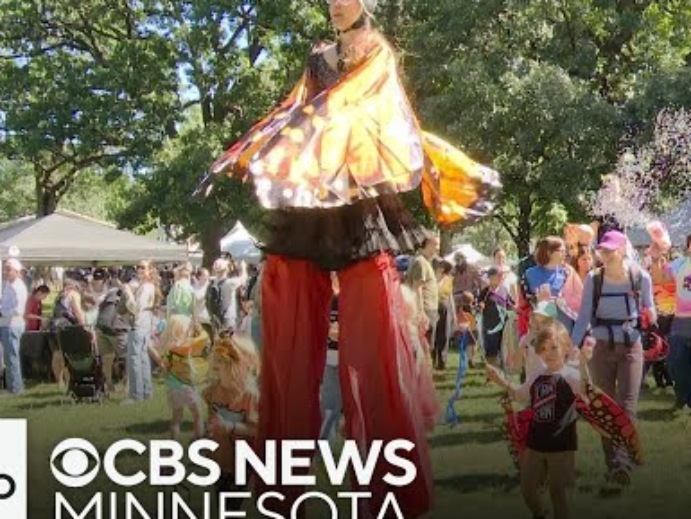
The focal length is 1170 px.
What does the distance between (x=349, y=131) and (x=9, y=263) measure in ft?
33.0

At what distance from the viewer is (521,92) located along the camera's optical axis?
16.2 metres

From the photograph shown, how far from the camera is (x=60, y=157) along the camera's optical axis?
22.0 m

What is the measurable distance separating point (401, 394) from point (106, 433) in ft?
18.2

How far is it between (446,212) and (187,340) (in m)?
3.97

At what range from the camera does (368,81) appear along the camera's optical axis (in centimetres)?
387

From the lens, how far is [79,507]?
5.88 meters

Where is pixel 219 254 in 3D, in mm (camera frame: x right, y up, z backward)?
(-1943, 82, -18268)

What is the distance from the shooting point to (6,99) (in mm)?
21310

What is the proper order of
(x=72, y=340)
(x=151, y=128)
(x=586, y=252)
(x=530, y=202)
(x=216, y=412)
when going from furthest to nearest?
1. (x=151, y=128)
2. (x=530, y=202)
3. (x=72, y=340)
4. (x=586, y=252)
5. (x=216, y=412)

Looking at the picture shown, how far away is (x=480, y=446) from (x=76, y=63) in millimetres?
15164

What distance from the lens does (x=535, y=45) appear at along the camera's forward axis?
1727 centimetres

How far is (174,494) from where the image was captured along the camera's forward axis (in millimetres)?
4907

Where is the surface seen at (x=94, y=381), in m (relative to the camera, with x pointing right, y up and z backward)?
(-2.43, -1.18, -11.43)

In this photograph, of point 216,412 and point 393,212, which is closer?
point 393,212

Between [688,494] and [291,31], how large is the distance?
13854mm

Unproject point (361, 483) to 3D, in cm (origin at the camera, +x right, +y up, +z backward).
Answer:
(6, -77, -401)

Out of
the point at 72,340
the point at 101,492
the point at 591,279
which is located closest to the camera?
the point at 101,492

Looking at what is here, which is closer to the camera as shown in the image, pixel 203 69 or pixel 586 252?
pixel 586 252

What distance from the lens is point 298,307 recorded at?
3927 millimetres

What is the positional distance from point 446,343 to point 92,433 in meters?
6.02

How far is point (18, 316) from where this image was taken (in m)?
12.4

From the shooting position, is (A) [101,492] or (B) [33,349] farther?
(B) [33,349]
